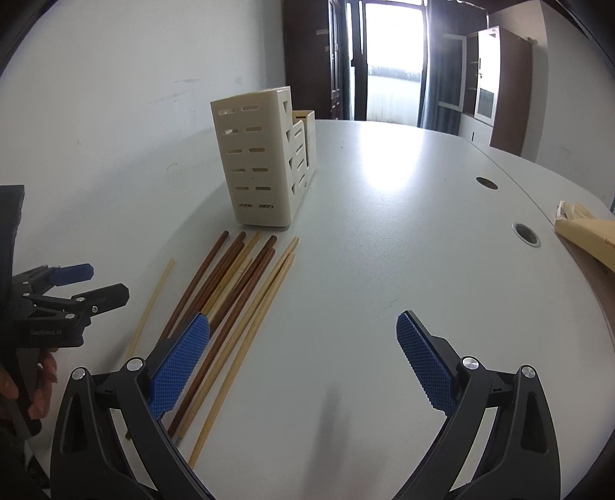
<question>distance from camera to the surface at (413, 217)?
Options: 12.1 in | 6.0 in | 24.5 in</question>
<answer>12.1 in</answer>
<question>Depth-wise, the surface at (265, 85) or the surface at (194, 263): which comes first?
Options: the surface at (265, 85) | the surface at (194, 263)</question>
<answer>the surface at (194, 263)</answer>
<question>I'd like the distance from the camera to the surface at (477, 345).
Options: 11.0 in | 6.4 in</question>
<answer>6.4 in</answer>
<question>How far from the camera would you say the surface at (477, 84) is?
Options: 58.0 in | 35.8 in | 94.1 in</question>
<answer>58.0 in</answer>
